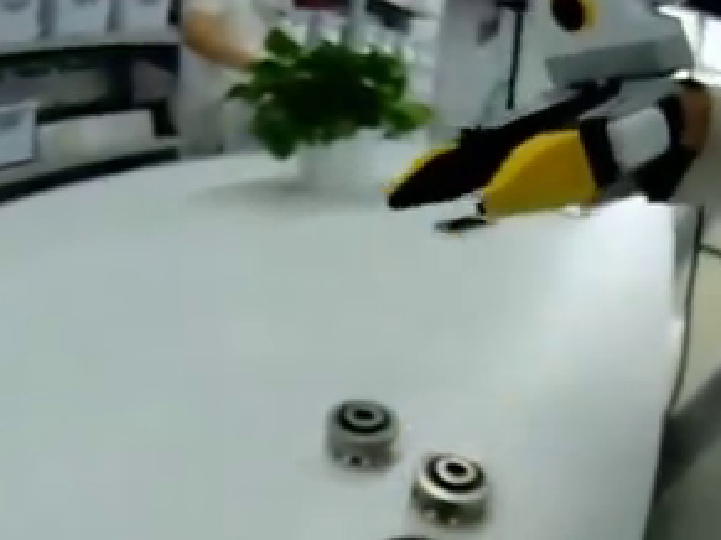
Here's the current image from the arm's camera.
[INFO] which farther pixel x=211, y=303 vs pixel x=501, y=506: pixel x=211, y=303
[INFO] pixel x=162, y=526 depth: 22 centimetres
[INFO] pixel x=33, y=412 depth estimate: 29 centimetres
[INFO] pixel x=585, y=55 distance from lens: 25 centimetres
